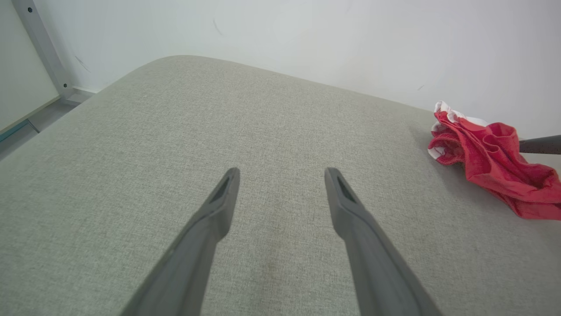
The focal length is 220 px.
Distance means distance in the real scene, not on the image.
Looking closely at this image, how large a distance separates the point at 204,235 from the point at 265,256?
0.115m

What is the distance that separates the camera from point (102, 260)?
150 millimetres

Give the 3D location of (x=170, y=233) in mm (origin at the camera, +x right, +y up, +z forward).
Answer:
(-88, -65, 170)

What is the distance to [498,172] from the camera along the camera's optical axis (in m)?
0.232

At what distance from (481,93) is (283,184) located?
0.669 m

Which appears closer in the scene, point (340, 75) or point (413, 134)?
point (413, 134)

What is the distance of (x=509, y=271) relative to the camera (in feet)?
0.636

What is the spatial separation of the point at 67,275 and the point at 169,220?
74mm

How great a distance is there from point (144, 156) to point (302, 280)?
0.189 m

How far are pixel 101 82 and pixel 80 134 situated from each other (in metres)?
0.603

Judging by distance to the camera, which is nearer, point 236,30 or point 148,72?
point 148,72

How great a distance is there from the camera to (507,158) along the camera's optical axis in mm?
232

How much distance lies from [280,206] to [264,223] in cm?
2.2

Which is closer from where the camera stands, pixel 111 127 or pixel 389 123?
pixel 111 127

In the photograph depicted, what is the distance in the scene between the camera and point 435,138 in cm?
28.1

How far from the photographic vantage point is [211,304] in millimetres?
145

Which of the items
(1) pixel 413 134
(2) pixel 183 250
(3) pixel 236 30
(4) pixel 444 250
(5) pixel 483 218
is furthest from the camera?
(3) pixel 236 30

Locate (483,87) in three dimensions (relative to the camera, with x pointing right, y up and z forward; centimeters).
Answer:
(54.1, 17.3, 55.0)

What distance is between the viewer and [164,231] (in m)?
0.170

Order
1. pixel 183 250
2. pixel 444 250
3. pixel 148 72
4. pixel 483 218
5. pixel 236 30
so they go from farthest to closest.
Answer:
pixel 236 30, pixel 148 72, pixel 483 218, pixel 444 250, pixel 183 250

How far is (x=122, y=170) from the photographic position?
20.1 cm

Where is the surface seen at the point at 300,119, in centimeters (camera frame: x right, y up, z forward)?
(2.7, 4.5, 29.7)

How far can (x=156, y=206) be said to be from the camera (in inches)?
7.20
